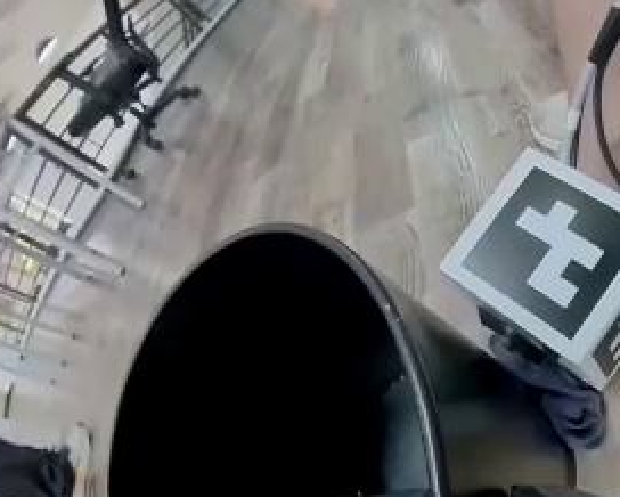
| which farther the point at (x=251, y=108) vs the point at (x=343, y=78) | the point at (x=251, y=108) |
| dist the point at (x=174, y=206) to the point at (x=343, y=78) | 73.2 cm |
| sensor-to-point at (x=283, y=71) distance | 122.4 cm |
| nearer of the point at (x=174, y=206) and the point at (x=327, y=46) | the point at (x=327, y=46) |
